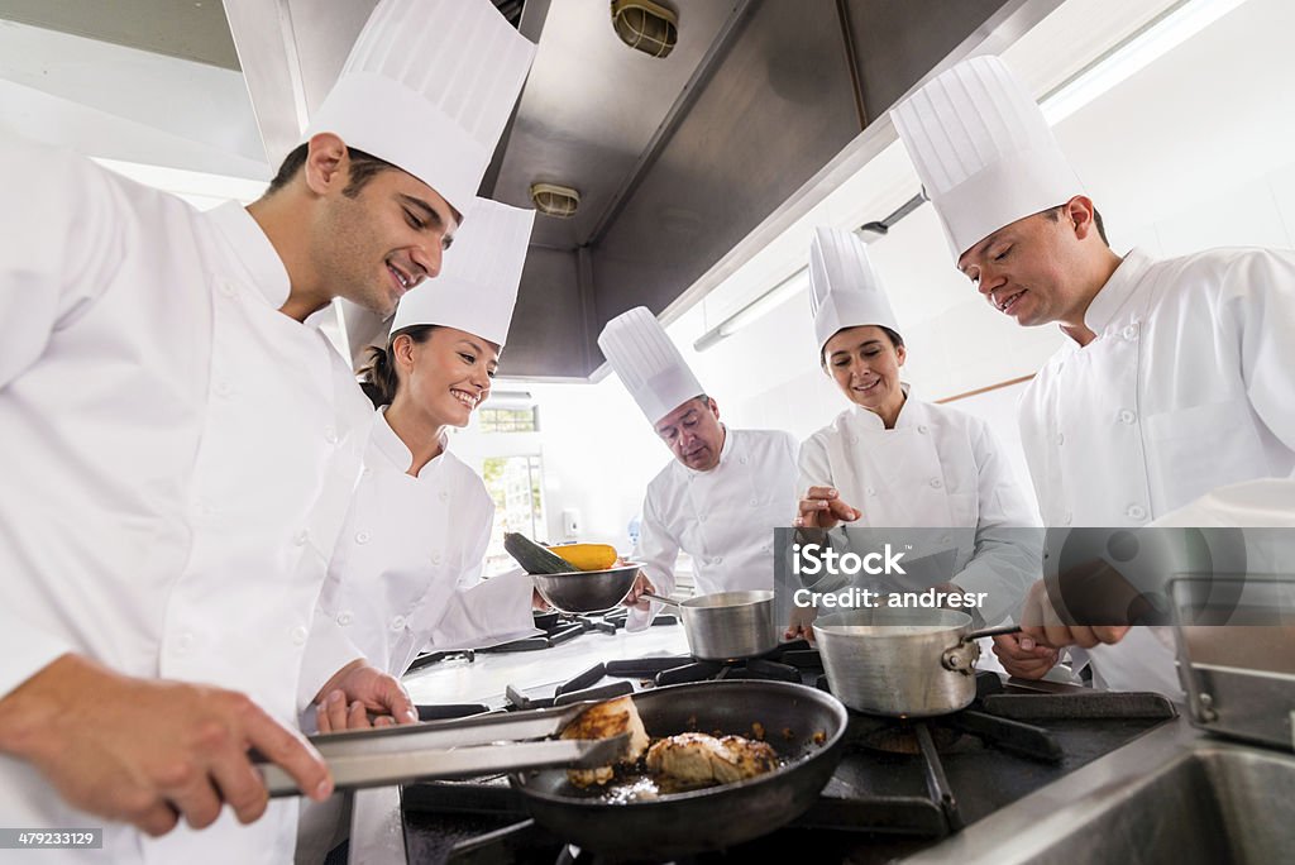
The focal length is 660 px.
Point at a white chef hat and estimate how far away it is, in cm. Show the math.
Location: (981, 152)
Edges: (937, 76), (1023, 216)
Size in the image = √((1023 - 937)² + (216 - 76)²) = 164 px
Physical size ≈ 22.8 cm
Depth = focal length · physical size / size in the image = 660 · 22.8 / 164 = 91.8 cm
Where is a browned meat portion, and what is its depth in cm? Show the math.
Location: (710, 759)
Edges: (648, 759), (777, 759)
Size in the image = 777 - 648 = 129 px
Physical size ≈ 10.5 cm
Depth = focal length · physical size / size in the image = 660 · 10.5 / 129 = 53.7 cm
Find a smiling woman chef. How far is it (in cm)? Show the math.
Location: (421, 476)
Edges: (359, 720), (479, 200)
Size in the image = √((479 - 359)² + (720 - 200)²) = 534 px
Physical size ≈ 94.7 cm
Depth = focal length · physical size / size in the image = 660 · 94.7 / 534 = 117.0 cm
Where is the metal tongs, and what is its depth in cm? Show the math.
Location: (450, 750)
Edges: (259, 768), (627, 735)
Size in the image = √((627 - 259)² + (768 - 735)²) = 369 px
Physical size ≈ 23.9 cm
Depth = focal length · physical size / size in the image = 660 · 23.9 / 369 = 42.7 cm
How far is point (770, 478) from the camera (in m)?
1.58
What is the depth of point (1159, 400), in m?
0.83
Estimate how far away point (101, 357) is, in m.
0.52
